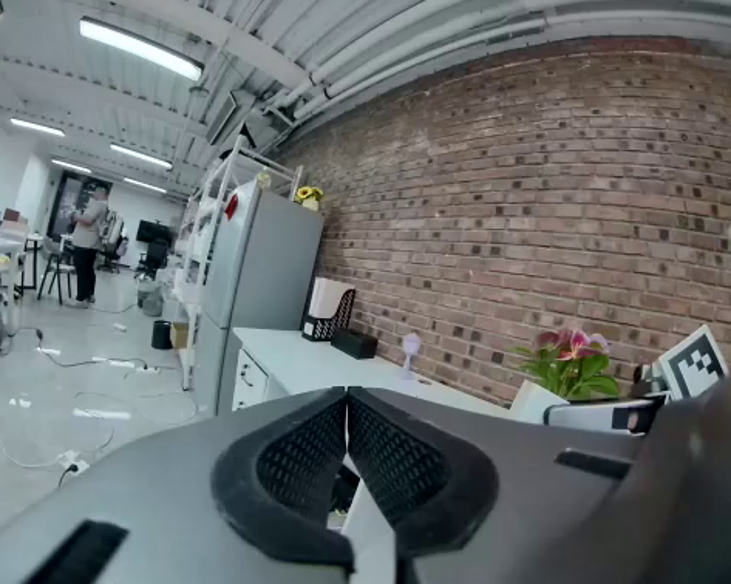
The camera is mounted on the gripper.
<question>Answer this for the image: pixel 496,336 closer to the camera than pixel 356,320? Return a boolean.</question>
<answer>true</answer>
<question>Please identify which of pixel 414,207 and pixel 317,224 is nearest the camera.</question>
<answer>pixel 414,207</answer>
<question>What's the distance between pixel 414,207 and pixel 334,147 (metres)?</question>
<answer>roughly 1.08 metres</answer>
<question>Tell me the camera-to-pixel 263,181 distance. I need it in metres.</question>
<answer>roughly 1.29 metres</answer>
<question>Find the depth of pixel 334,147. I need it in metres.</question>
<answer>roughly 1.72 metres</answer>
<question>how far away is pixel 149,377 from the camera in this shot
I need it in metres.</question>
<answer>roughly 1.35 metres</answer>
